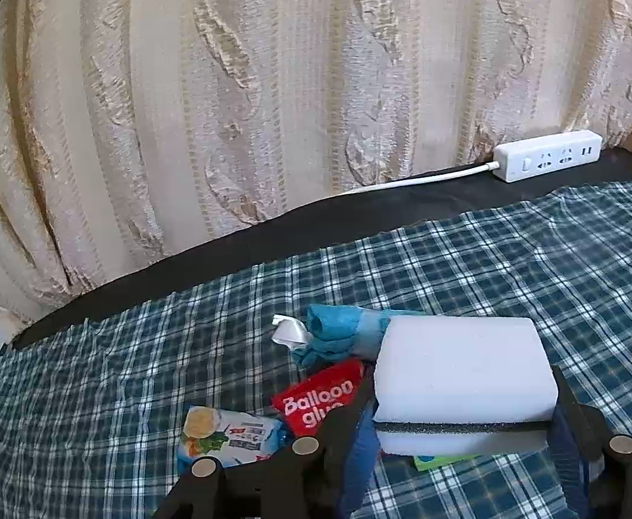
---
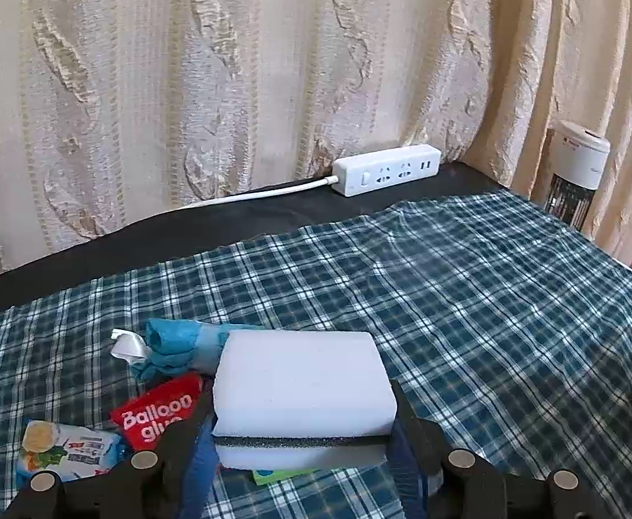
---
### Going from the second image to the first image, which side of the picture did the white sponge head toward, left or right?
Right.

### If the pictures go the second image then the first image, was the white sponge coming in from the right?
No.

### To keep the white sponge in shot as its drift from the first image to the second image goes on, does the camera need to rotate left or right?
Left.

